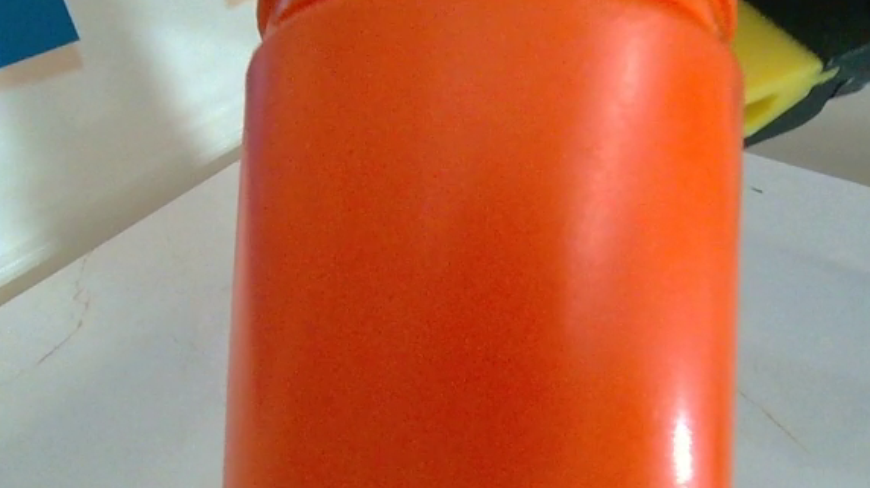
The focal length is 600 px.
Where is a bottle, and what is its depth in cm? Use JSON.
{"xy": [476, 318], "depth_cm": 5.4}
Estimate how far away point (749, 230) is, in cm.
47.8
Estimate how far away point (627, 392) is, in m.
0.056
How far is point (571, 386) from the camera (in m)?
0.055
